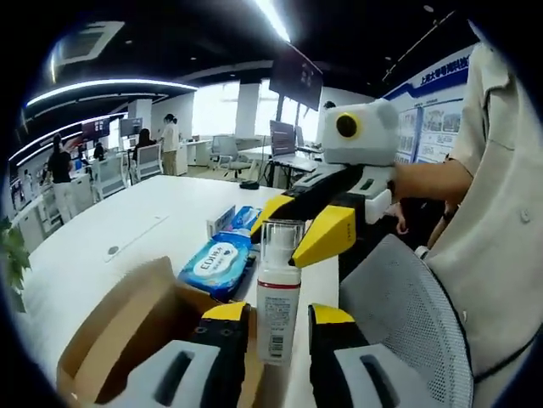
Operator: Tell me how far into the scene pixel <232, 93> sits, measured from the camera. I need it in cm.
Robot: Looks like 384 centimetres.
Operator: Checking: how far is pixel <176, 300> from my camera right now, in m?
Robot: I'd say 0.21 metres.
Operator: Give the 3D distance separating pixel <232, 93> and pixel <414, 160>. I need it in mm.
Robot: Around 4546 millimetres.
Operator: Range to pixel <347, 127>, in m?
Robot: I'd say 0.14 metres.
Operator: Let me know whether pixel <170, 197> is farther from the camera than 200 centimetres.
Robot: no
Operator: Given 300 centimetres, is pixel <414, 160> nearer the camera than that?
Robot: yes
